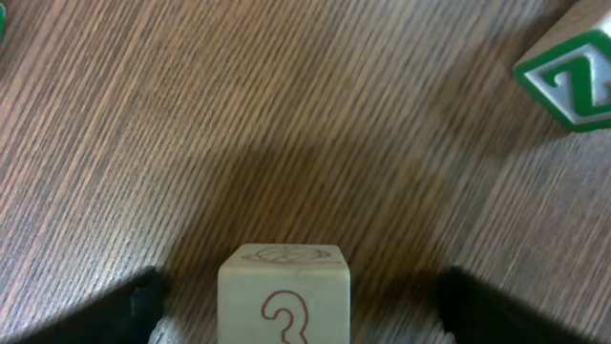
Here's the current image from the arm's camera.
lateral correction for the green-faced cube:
right
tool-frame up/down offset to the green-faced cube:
60 mm up
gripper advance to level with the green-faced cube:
21 mm
